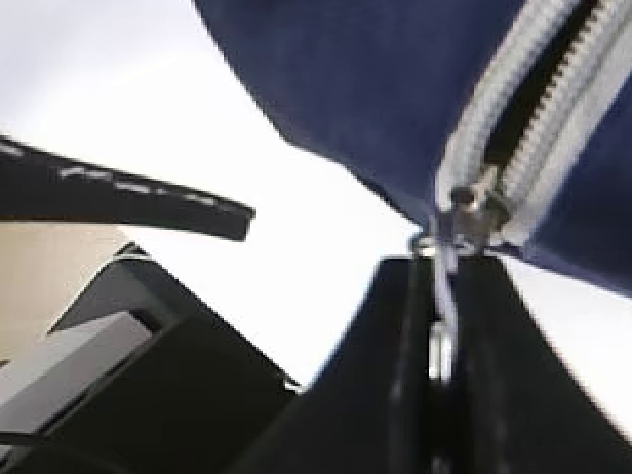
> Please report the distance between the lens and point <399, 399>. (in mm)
Depth: 87mm.
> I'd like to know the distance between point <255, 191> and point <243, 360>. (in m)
Best guess: 0.615m.
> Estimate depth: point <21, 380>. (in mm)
Point <21, 380> sits about 907mm away.
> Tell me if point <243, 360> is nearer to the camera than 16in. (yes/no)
no
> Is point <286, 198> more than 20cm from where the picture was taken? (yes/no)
yes
